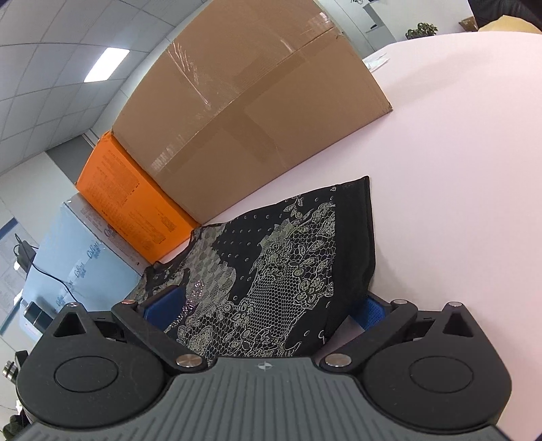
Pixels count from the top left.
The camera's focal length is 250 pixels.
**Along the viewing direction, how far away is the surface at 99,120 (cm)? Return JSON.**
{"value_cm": 360}

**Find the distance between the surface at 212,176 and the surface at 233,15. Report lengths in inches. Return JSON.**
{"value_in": 10}

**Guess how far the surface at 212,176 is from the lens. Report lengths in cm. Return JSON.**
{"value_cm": 42}

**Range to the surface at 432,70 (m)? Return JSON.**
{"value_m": 0.30}

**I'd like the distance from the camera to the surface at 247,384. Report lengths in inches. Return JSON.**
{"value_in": 2}

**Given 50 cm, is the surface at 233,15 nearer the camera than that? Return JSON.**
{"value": true}

